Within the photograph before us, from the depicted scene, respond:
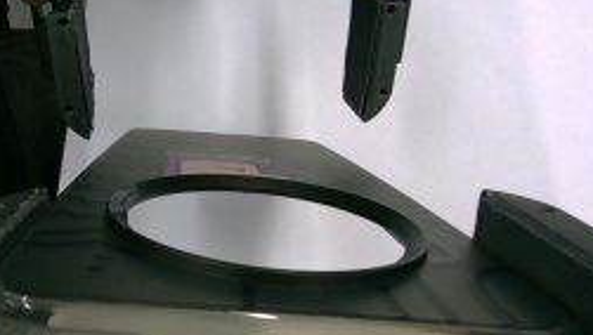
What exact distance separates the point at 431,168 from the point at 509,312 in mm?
204

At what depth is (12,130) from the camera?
1.130 ft

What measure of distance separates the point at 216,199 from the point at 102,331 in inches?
7.38

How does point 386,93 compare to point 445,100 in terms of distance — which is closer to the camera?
point 386,93

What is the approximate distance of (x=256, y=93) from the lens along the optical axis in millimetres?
274

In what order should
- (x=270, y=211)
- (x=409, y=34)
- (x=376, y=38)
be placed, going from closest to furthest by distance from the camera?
1. (x=376, y=38)
2. (x=270, y=211)
3. (x=409, y=34)

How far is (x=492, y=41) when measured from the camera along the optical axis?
312 millimetres

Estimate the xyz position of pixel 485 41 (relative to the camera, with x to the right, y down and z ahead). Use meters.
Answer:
(0.104, -0.071, 0.311)

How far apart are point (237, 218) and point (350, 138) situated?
7.4cm

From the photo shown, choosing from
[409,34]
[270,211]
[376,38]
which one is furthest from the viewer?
[409,34]

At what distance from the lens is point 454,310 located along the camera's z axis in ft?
0.238

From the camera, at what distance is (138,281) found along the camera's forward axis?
67mm

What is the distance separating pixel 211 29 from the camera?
0.932 ft

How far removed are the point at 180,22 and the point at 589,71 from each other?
228 mm

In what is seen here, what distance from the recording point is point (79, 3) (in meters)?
0.151

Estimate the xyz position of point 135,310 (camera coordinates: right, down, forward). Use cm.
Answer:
(-2.0, 1.8, 6.1)

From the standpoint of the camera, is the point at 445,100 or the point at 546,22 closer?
the point at 445,100

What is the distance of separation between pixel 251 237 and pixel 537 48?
7.79 inches

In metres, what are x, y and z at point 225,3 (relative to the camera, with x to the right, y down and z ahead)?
(-0.041, -0.093, 0.292)

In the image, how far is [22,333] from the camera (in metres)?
0.059

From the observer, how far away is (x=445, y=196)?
269 mm

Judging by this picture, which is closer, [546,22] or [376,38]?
[376,38]
